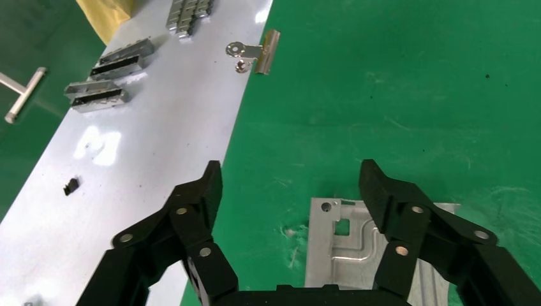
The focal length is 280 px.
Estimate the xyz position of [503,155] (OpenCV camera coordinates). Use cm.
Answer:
(18.5, -0.1, 22.0)

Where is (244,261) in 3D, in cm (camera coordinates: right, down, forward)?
(-2.2, 8.7, 23.1)

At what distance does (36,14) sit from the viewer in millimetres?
2062

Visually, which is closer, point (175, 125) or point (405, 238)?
point (405, 238)

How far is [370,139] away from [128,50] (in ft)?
1.840

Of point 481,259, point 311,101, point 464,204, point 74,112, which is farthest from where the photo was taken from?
point 74,112

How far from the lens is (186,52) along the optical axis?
22.16 inches

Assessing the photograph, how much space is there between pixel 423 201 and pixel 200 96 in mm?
439

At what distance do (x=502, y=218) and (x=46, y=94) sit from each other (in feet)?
7.853

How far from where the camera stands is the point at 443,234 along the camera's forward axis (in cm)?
10.4

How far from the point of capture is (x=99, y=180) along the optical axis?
463 millimetres

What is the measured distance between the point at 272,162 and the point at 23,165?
74.88 inches

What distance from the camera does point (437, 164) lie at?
0.752 ft

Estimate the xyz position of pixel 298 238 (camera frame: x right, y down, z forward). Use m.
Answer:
(0.023, 0.067, 0.229)

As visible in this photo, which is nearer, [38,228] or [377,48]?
[377,48]

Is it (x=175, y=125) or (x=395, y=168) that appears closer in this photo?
(x=395, y=168)

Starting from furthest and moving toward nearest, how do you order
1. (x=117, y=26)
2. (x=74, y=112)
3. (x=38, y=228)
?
(x=117, y=26)
(x=74, y=112)
(x=38, y=228)

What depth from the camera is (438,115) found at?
251 mm

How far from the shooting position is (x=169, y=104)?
0.503 metres

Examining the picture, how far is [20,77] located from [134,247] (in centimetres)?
269.3

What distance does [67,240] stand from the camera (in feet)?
1.388

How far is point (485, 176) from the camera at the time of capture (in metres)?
0.216
